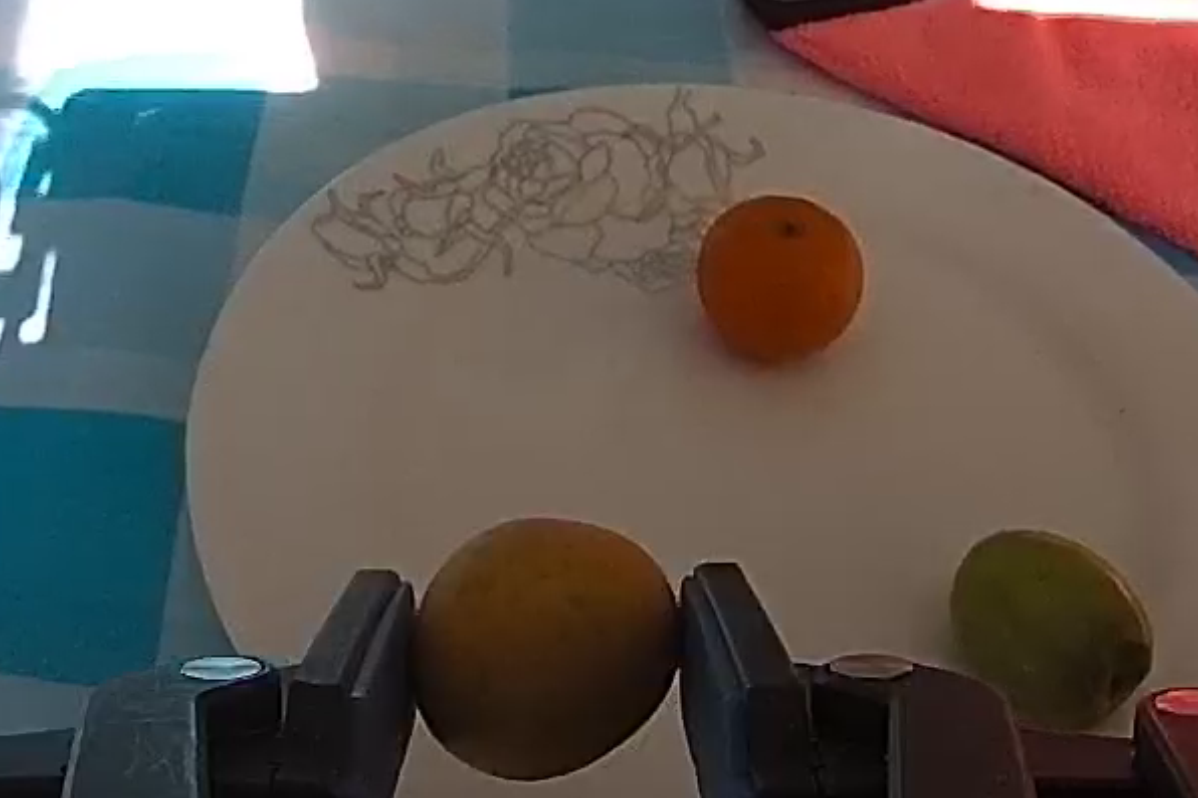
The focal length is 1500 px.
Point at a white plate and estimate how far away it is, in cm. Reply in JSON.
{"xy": [358, 384], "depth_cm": 26.3}
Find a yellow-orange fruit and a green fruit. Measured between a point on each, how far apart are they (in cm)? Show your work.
Yellow-orange fruit: at (543, 650), depth ~ 13.4 cm
Green fruit: at (1052, 626), depth ~ 21.6 cm
Offset across the image ~ 7.9 cm
Depth offset = 21.6 - 13.4 = 8.2 cm
Total distance = sqrt(offset across the image**2 + depth offset**2) = sqrt(7.9**2 + 8.2**2) = 11.4 cm
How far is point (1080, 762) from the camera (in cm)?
9.4
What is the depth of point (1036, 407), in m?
0.28
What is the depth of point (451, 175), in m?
0.31
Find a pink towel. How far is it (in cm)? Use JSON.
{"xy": [1182, 103], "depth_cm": 35.1}
